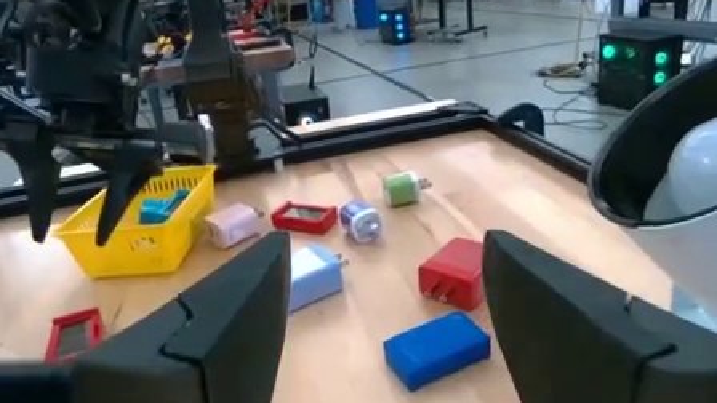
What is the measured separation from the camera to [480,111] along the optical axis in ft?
2.584

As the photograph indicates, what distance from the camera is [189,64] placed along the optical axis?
2.108 ft

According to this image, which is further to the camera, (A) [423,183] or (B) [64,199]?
(B) [64,199]

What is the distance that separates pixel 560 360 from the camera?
0.257 feet

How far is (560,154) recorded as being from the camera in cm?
61.6

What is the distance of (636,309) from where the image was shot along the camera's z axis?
72 mm

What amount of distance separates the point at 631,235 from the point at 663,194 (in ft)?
0.218

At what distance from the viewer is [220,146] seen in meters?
0.703

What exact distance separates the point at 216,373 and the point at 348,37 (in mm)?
6283

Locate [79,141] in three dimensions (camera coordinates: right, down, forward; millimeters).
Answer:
(-215, -46, 391)

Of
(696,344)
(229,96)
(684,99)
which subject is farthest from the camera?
(229,96)

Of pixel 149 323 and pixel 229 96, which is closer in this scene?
pixel 149 323

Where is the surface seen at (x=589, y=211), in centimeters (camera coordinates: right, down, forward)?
(22.4, 0.9, 51.2)

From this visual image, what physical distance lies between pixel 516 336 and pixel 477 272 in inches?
12.08

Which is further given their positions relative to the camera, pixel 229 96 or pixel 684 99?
pixel 229 96

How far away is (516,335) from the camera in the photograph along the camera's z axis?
0.093m

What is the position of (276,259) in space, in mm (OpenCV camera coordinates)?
(-14, 10, 91)

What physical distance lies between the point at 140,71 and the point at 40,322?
0.228m

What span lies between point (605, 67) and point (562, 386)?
3.943 m

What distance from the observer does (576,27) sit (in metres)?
5.546

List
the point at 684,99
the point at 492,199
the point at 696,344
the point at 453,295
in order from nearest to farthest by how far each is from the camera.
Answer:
the point at 696,344
the point at 684,99
the point at 453,295
the point at 492,199

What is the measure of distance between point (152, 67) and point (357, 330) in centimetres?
167.8

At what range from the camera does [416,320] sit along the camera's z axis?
0.391m
